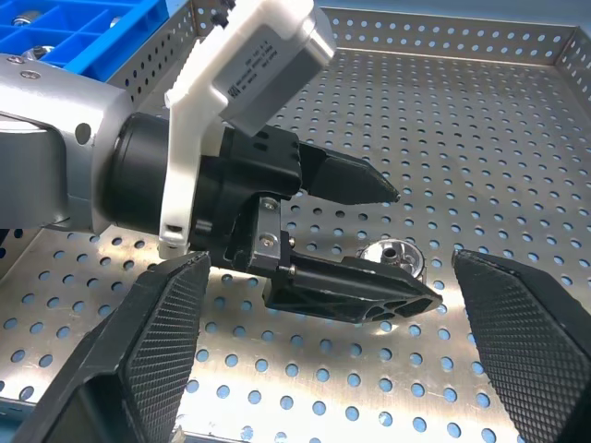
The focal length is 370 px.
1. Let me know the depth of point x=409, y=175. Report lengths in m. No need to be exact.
About 0.28m
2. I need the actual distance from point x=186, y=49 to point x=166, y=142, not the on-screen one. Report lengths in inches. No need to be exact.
About 13in
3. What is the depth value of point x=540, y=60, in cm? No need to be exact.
About 39cm
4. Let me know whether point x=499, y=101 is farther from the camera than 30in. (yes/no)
No
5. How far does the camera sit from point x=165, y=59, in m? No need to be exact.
About 0.38m
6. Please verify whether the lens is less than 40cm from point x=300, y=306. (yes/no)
Yes
